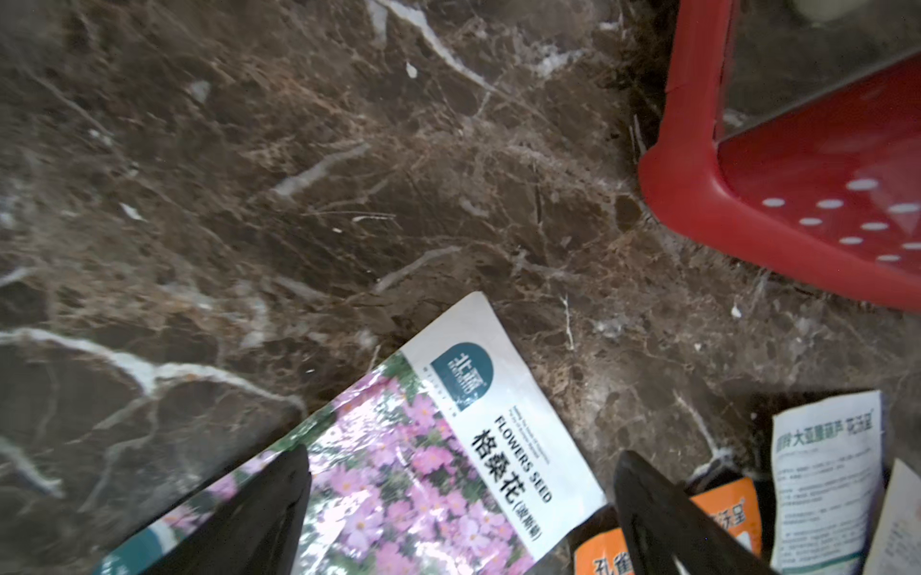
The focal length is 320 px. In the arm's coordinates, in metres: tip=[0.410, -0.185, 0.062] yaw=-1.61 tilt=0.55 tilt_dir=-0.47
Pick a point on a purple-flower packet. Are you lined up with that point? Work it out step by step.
Purple-flower packet: pixel (424, 449)
Where the gripper would land: (431, 416)
Error right in the image ~ -0.003 m
Error up in the image ~ -0.013 m
Image right, in the arm's axes = (cos(yaw), sin(yaw)) = (cos(-1.61), sin(-1.61)) = (-0.039, -0.999)
Image up, in the arm's axes = (-sin(yaw), cos(yaw)) = (0.999, -0.039)
Move = error right * image right + error up * image up = -0.003 * (-0.039, -0.999) + (-0.013) * (0.999, -0.039) = (-0.013, 0.004) m
Goal = tip + move = (0.410, -0.185) + (-0.013, 0.004) = (0.397, -0.181) m
Length of the move = sqrt((-0.013)**2 + 0.004**2) = 0.014 m
Lined up (within 0.02 m)? 0.014 < 0.02, so yes
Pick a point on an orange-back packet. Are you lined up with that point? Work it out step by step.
Orange-back packet: pixel (732, 498)
Where the gripper would land: (431, 416)
Error right in the image ~ 0.159 m
Error up in the image ~ -0.053 m
Image right, in the arm's axes = (cos(yaw), sin(yaw)) = (cos(-1.61), sin(-1.61)) = (-0.039, -0.999)
Image up, in the arm's axes = (-sin(yaw), cos(yaw)) = (0.999, -0.039)
Move = error right * image right + error up * image up = 0.159 * (-0.039, -0.999) + (-0.053) * (0.999, -0.039) = (-0.059, -0.157) m
Goal = tip + move = (0.410, -0.185) + (-0.059, -0.157) = (0.351, -0.342) m
Length of the move = sqrt((-0.059)**2 + (-0.157)**2) = 0.168 m
Lined up (within 0.02 m)? 0.168 >= 0.02, so no
